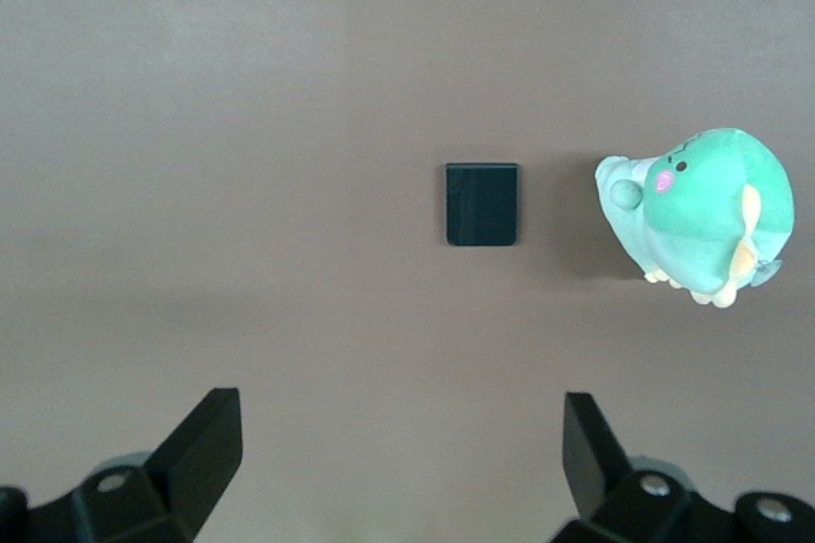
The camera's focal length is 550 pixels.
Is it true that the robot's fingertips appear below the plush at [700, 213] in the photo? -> Yes.
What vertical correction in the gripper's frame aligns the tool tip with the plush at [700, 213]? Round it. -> Up by 3 cm.
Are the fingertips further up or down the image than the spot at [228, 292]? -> Down.
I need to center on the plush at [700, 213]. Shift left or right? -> Right.
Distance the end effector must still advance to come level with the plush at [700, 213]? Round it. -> 23 cm.
